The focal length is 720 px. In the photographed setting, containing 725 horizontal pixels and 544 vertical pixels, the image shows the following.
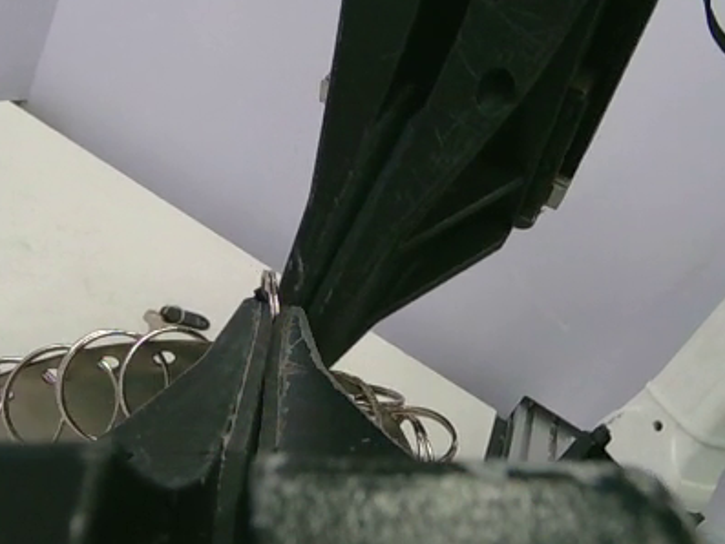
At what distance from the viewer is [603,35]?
0.580 feet

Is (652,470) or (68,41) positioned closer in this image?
(652,470)

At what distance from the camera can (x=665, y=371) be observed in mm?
481

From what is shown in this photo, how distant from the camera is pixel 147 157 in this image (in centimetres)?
88.7

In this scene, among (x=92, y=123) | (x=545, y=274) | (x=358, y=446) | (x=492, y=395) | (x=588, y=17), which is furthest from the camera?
(x=92, y=123)

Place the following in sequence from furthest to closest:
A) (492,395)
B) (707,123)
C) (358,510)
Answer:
(492,395) > (707,123) > (358,510)

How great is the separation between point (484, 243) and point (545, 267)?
1.978 ft

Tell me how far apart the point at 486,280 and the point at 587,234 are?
11.5 centimetres

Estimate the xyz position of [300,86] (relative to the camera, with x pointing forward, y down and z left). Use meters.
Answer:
(0.806, -0.211, 0.071)

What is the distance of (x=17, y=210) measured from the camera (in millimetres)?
666

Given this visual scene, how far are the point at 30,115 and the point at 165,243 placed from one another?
282 mm

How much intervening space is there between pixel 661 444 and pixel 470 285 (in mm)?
358

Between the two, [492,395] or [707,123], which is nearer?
[707,123]

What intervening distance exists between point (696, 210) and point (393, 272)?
2.088ft

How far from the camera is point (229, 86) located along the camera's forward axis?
831 millimetres

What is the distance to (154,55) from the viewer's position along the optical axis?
0.847 m

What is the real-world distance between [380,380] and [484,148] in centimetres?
56.1

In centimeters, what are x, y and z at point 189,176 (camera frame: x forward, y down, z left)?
(87.6, -12.0, 21.6)

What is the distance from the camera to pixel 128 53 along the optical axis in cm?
85.6

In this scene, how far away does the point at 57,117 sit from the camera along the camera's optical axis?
2.990 ft

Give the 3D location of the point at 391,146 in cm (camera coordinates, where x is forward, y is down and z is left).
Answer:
(16.6, -2.9, -0.7)

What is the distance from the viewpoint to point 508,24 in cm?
14.6

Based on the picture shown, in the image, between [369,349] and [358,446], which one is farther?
[369,349]
